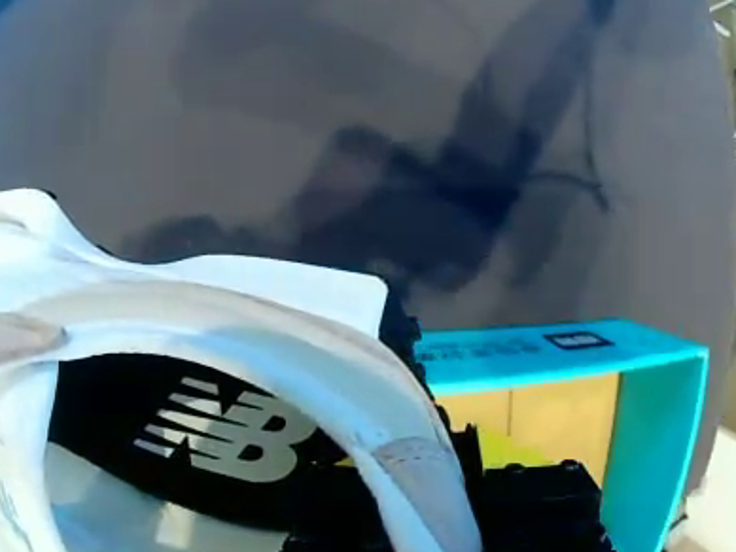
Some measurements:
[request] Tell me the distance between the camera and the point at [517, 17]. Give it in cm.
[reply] 36.3cm
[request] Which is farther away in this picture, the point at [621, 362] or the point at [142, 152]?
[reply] the point at [142, 152]
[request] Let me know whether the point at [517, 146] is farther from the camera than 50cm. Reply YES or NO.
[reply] NO
